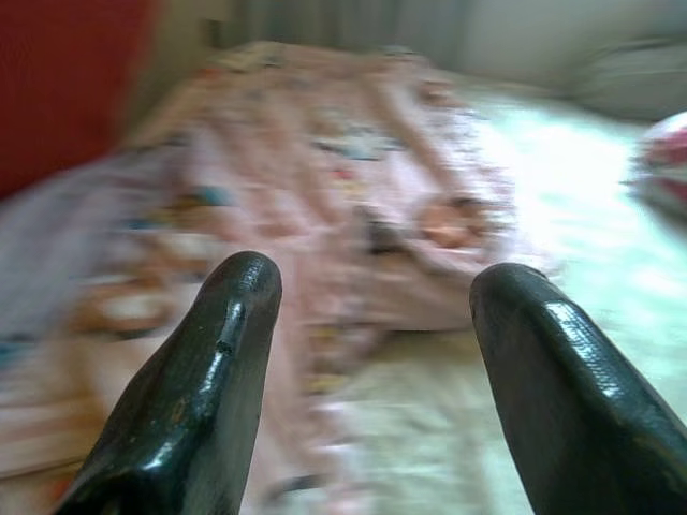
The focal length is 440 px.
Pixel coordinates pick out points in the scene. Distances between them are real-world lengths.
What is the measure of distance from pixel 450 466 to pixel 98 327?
347 millimetres

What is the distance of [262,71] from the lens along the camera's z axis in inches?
41.76

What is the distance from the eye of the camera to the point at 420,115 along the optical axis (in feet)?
3.154

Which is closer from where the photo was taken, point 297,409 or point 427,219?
point 297,409

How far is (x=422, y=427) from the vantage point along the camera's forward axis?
17.36 inches

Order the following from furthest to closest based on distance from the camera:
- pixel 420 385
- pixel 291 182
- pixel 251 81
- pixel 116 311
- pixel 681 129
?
pixel 251 81
pixel 681 129
pixel 291 182
pixel 420 385
pixel 116 311

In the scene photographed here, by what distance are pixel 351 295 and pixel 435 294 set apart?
0.352ft

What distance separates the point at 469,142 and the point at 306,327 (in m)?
0.623

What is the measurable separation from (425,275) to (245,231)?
0.816 ft

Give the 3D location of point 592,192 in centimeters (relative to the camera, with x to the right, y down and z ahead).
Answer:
(52.2, -13.4, 90.3)

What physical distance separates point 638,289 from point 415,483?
1.658 feet

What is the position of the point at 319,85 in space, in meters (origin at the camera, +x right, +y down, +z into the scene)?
(-0.059, -0.414, 1.049)

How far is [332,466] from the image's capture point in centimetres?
38.1

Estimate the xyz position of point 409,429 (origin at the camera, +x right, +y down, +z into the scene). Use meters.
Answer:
(0.067, 0.175, 0.436)

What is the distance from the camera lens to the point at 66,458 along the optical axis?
1.108 feet

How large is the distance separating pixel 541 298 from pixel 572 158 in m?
1.090

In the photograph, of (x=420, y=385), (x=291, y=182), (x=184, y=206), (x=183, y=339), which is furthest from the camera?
(x=291, y=182)

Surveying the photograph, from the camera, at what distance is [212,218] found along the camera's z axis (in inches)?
23.55

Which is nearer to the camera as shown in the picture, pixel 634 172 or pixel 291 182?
pixel 291 182

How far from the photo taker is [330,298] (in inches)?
18.42

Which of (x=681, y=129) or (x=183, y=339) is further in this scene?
(x=681, y=129)

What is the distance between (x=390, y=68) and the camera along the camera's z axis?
3.592ft

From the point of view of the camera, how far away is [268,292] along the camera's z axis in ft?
0.304
